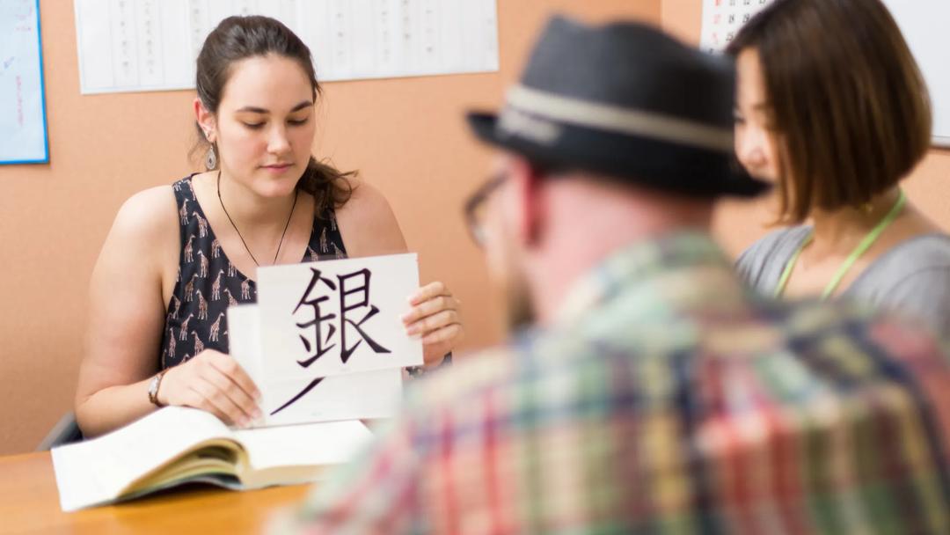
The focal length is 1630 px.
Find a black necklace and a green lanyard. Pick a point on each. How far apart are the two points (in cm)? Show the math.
Black necklace: pixel (242, 237), depth ~ 257.4 cm
Green lanyard: pixel (851, 258), depth ~ 199.1 cm
Gap in the image plane ~ 82.7 cm
Depth gap = 257.4 - 199.1 = 58.3 cm
Distance = sqrt(gap in the image plane**2 + depth gap**2) = sqrt(82.7**2 + 58.3**2) = 101.2 cm
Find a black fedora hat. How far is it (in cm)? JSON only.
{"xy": [625, 110], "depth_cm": 131.4}
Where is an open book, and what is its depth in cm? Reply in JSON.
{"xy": [198, 455], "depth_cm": 196.8}
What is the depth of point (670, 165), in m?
1.30
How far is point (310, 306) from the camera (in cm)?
210.8
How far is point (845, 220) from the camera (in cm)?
201.3
